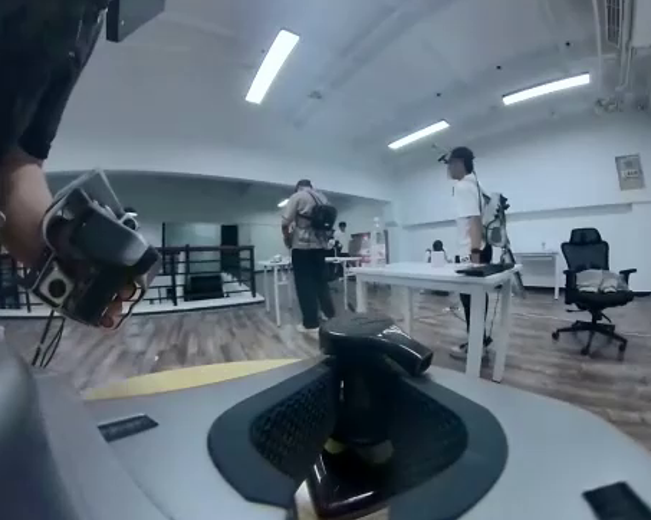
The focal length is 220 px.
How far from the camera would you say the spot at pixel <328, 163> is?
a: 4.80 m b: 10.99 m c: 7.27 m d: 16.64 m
a
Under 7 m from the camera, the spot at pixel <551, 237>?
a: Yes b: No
a
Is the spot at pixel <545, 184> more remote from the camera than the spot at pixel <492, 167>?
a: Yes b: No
b
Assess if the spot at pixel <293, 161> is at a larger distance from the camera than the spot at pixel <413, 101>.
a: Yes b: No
a
